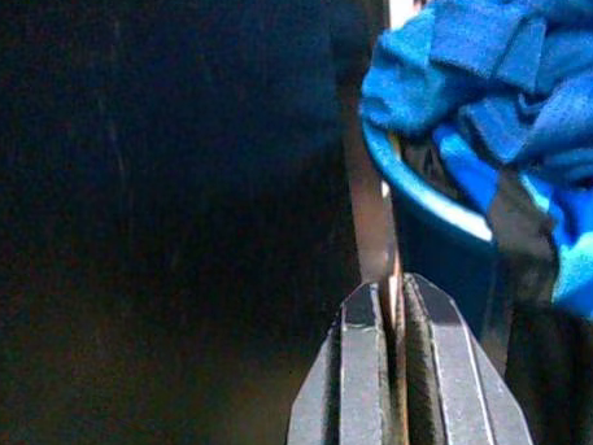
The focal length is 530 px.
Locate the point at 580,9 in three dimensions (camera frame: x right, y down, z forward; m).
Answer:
(0.171, -0.128, 0.313)

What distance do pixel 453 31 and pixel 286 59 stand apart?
124mm

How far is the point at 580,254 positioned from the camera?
10.32 inches

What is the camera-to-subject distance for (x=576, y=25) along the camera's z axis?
0.319m

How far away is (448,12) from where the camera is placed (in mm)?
341

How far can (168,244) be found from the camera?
206mm

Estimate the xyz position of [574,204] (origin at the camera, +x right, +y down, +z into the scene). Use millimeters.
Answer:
(153, -10, 286)

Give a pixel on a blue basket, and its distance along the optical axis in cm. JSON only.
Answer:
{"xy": [424, 199], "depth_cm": 33.0}

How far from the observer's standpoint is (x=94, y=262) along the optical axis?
17.1 centimetres

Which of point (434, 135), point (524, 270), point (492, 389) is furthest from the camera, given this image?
point (434, 135)

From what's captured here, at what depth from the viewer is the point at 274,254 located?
0.976 feet

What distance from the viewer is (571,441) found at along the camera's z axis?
32.5 cm

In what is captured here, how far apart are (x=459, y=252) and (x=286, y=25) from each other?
168 millimetres

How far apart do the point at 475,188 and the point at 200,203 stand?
17.9 centimetres

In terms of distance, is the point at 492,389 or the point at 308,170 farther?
the point at 308,170

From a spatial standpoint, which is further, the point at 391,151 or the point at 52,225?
the point at 391,151

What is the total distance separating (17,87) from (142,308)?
0.294 ft

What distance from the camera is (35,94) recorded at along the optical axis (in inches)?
5.53
